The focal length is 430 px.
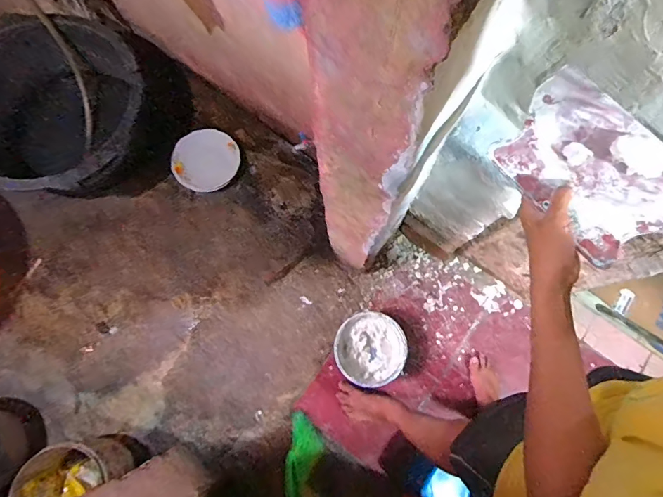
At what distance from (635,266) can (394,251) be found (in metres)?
0.68

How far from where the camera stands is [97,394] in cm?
135.9

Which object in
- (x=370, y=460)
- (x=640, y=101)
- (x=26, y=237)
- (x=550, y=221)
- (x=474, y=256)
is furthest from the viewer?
(x=26, y=237)

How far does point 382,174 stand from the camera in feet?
1.84

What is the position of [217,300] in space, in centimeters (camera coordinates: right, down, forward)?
(-35.2, 16.3, 137.8)

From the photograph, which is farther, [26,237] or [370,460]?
[26,237]

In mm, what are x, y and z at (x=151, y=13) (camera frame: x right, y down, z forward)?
(-540, -714, 1344)

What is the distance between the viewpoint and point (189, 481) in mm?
1088

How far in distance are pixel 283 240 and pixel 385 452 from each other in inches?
27.89

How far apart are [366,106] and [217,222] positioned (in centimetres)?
113.6

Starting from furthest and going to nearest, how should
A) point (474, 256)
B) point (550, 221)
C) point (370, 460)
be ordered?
point (474, 256) > point (370, 460) > point (550, 221)

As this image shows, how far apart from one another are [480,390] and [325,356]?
1.535 feet

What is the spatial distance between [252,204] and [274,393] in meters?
0.62

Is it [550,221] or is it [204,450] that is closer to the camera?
[550,221]

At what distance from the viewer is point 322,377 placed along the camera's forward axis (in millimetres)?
1269

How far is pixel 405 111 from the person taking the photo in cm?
40.2

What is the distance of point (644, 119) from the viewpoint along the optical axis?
0.50m

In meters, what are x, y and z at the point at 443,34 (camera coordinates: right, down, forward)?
(0.080, -0.151, 0.293)

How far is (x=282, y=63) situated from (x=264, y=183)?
1.710 ft

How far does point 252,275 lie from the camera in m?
1.40

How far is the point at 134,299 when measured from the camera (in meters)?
1.43

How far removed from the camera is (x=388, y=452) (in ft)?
3.81

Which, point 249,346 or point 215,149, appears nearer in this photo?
point 249,346
